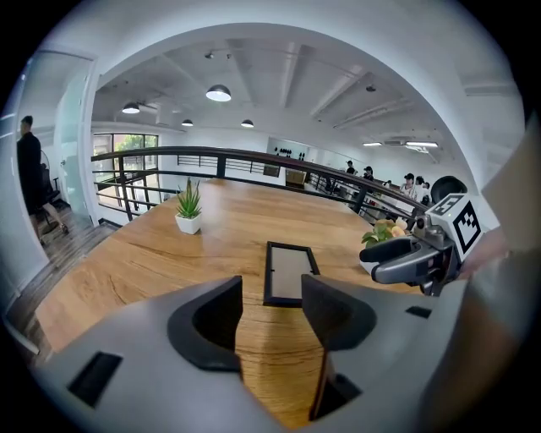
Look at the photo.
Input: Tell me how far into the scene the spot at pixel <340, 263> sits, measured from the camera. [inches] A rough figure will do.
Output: Around 11 inches.
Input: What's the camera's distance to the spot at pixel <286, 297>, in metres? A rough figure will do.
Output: Around 0.18 metres.
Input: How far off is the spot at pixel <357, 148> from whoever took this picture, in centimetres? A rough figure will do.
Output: Around 484 centimetres.
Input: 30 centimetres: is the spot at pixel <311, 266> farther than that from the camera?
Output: No.
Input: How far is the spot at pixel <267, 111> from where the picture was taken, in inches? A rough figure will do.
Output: Around 169 inches.
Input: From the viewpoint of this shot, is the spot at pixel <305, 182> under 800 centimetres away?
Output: Yes.
